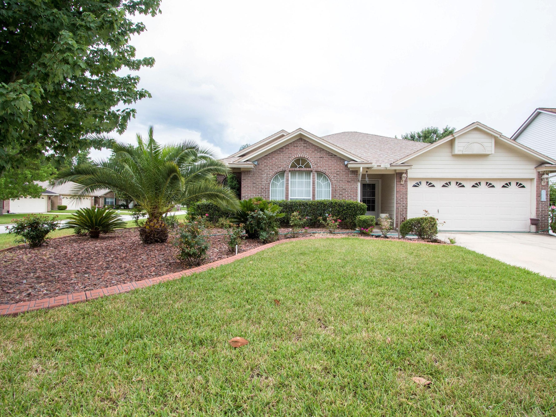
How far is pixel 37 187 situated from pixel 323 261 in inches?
1144

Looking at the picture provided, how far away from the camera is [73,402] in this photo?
183cm

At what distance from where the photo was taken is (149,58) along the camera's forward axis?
4.96 m

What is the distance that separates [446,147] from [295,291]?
38.7 ft

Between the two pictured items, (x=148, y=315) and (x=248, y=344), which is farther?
(x=148, y=315)

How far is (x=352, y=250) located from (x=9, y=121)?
6237 millimetres

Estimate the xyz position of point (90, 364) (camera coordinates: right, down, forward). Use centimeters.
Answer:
(-153, 129, 222)

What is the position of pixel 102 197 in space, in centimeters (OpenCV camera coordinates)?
(-2682, -163, 4145)

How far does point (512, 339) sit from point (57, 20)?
5918 millimetres

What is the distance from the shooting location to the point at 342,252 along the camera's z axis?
632 cm

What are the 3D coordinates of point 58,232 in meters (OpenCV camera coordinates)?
(-9.67, 1.08, 12.02)

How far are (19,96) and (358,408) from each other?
3810 millimetres

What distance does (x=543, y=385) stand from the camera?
5.84ft

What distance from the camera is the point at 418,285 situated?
393 centimetres

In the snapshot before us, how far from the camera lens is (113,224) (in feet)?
29.6

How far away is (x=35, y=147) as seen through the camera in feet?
12.8

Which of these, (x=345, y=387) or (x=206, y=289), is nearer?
(x=345, y=387)

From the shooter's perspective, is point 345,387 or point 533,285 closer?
point 345,387

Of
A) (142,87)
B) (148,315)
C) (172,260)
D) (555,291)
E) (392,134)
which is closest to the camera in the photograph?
(148,315)

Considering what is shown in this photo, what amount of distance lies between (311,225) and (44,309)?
9.70m

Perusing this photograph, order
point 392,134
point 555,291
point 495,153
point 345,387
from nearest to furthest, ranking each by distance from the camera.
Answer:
1. point 345,387
2. point 555,291
3. point 495,153
4. point 392,134

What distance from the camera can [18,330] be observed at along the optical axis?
283cm

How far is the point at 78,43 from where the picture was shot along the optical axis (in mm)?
3106
